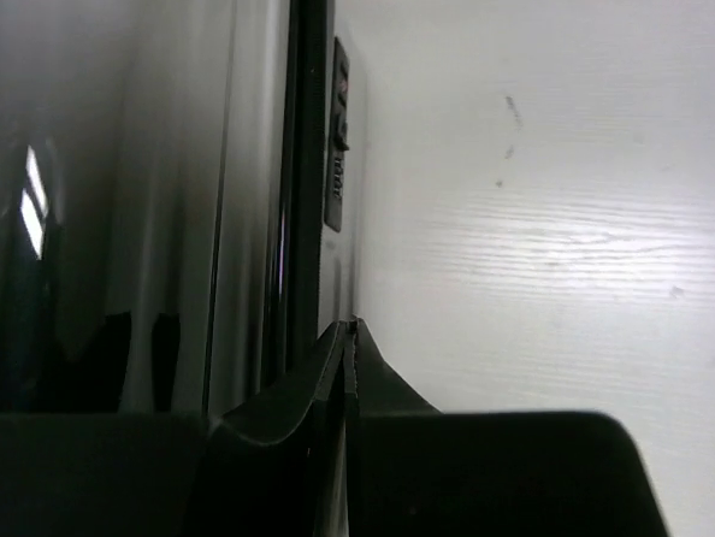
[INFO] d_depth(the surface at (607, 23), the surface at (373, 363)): 19.2 centimeters
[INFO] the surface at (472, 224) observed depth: 30.2 centimeters
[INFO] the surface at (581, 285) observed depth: 27.8 centimeters
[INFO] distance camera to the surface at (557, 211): 28.8 centimeters
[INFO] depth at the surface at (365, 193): 32.5 centimeters
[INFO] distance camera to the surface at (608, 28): 29.5 centimeters
